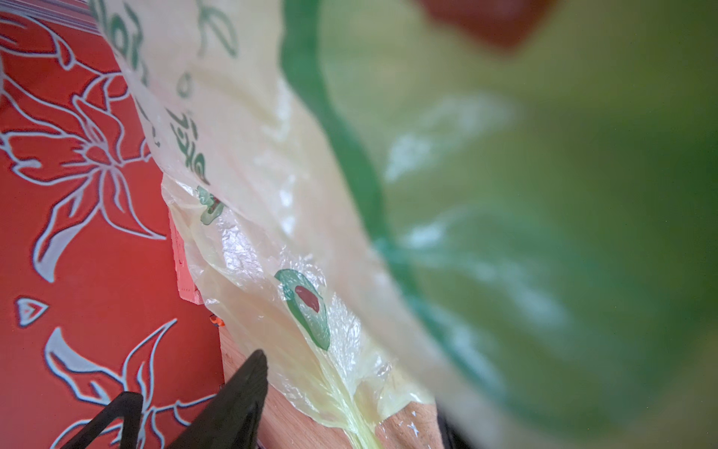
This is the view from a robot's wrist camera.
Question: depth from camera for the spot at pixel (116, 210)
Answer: 491 mm.

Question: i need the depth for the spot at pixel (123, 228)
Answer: 495 mm.

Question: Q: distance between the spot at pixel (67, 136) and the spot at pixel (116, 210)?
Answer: 141 mm.

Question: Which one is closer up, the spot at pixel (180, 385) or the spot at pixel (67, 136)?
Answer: The spot at pixel (67, 136).

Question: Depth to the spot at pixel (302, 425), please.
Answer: 290 mm.

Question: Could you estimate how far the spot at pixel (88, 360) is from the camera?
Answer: 450 mm.

